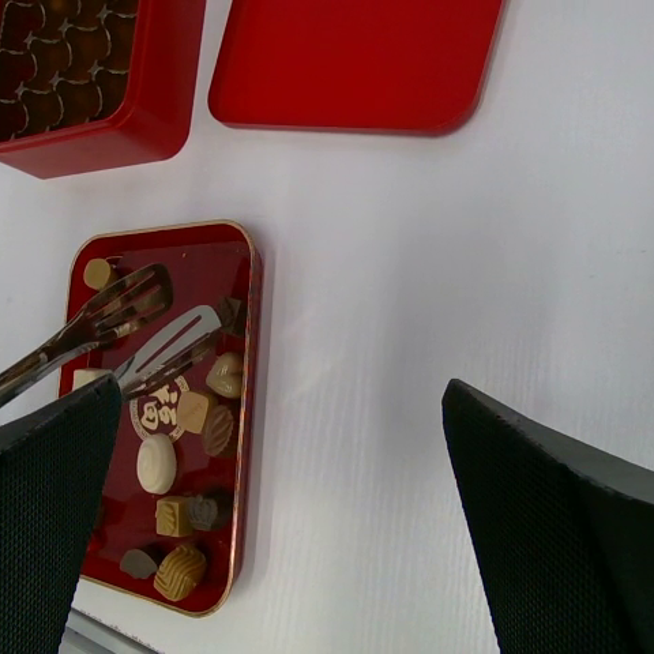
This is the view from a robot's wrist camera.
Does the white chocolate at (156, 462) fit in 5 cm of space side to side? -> Yes.
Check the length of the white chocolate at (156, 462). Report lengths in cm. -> 3.8 cm.
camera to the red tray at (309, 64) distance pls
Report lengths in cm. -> 33.8 cm.
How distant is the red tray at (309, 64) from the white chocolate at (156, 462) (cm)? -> 27.3 cm.
